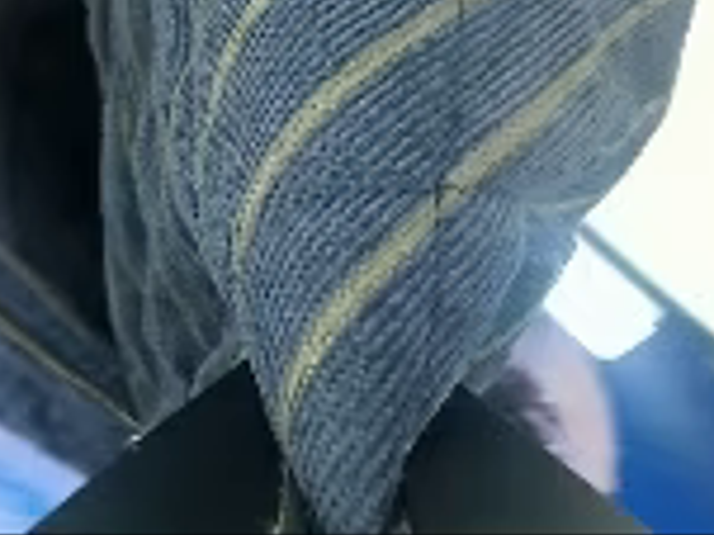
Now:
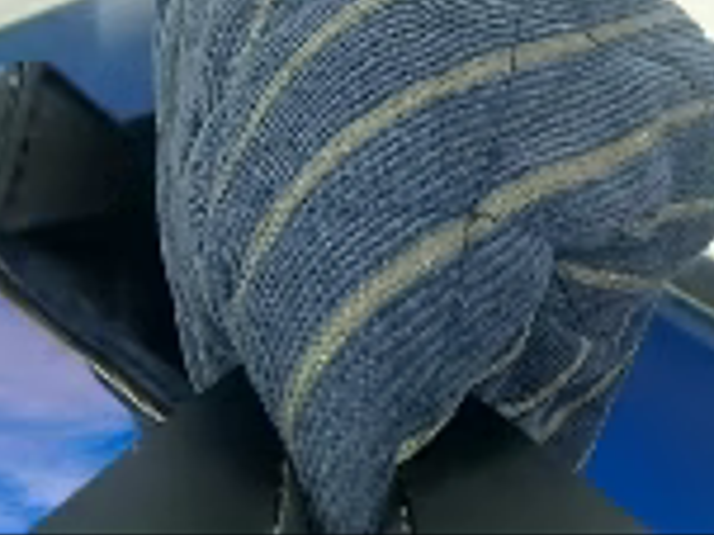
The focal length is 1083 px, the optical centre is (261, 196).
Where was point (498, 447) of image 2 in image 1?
on the gripper
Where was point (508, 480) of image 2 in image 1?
on the gripper
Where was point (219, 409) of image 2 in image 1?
on the gripper
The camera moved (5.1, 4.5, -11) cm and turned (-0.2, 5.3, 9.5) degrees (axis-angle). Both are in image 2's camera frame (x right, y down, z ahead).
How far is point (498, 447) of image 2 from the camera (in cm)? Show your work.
Match in image 1: it moves with the camera, so can't triangulate
Estimated depth ≈ 12.1 cm
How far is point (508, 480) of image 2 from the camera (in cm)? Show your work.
Match in image 1: it moves with the camera, so can't triangulate
Estimated depth ≈ 11.3 cm
